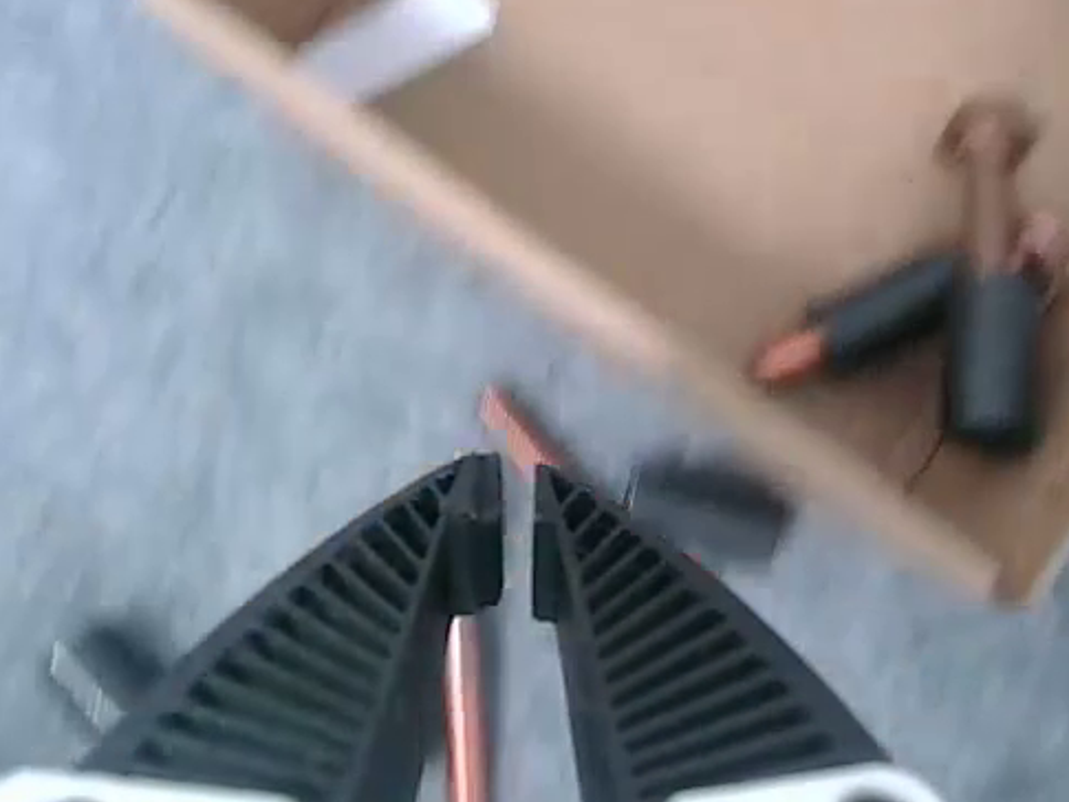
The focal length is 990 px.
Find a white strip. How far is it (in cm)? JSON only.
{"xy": [404, 29], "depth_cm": 24.3}
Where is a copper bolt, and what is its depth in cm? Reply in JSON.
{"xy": [459, 721], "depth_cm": 21.8}
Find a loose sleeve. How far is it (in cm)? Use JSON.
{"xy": [706, 507], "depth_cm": 21.6}
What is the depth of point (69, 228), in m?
0.239
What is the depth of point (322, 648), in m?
0.094
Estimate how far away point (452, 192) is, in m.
0.173
